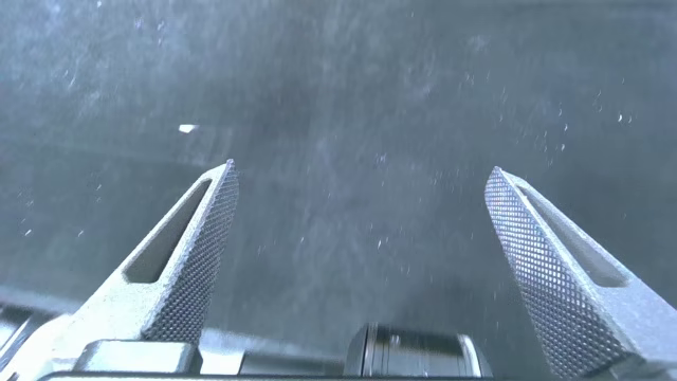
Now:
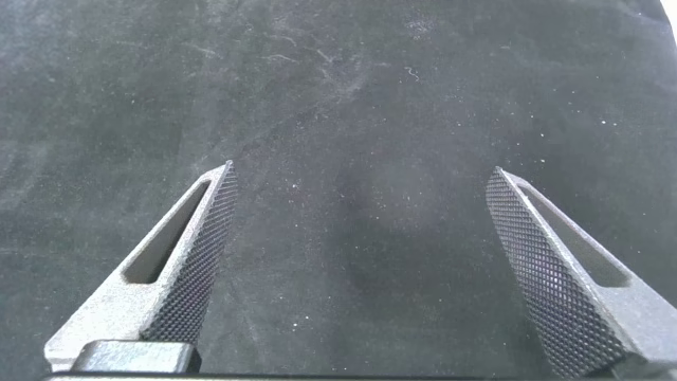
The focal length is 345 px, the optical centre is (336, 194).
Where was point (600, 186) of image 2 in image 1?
[606, 167]
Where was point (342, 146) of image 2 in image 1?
[414, 133]
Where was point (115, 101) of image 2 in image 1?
[268, 100]
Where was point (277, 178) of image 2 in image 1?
[371, 154]
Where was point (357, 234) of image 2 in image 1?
[421, 192]
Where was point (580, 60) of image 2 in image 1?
[612, 65]
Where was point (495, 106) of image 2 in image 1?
[532, 104]
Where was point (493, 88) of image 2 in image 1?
[532, 90]
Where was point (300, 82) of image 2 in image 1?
[388, 86]
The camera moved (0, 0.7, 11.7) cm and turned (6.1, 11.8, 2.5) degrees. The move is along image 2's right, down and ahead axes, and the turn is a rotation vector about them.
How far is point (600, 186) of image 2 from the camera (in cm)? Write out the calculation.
In image 1: (606, 167)
Lens distortion: small
Without the rotation = (606, 167) rotated by (-6.1, -11.8, -2.5) degrees = (505, 196)
Disparity in x = 505 − 600 = -95 px
Pixels from centre = 505 − 336 = 169 px
Depth = (focal length × move right − pixels from centre × move ahead) / disparity = (345 × 0 − 169 × 11.7) / (-95) = (0 − 1977.3) / (-95) = -1977.3 / (-95) = 20.8 cm
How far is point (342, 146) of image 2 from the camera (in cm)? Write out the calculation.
In image 1: (414, 133)
Lens distortion: small
Without the rotation = (414, 133) rotated by (-6.1, -11.8, -2.5) degrees = (339, 170)
Disparity in y = 170 − 146 = 24 px
Pixels from centre = 170 − 194 = -24 px
Depth = (focal length × move down − pixels from centre × move ahead) / disparity = (345 × 0.7 − (-24) × 11.7) / 24 = (241.5 − (-280.8)) / 24 = 522.3 / 24 = 21.8 cm
